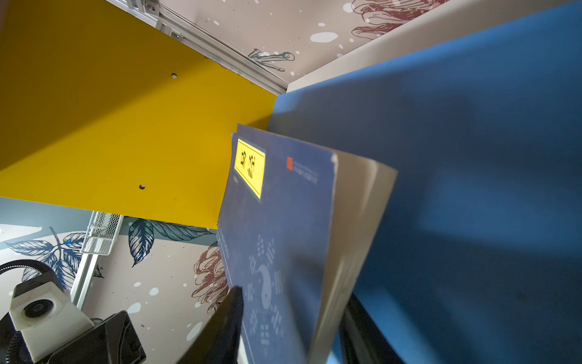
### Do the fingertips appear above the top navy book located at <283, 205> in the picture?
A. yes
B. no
B

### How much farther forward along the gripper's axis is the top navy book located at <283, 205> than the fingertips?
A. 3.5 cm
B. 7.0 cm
A

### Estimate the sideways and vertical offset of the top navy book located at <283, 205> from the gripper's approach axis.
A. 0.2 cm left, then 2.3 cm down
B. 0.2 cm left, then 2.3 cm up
B

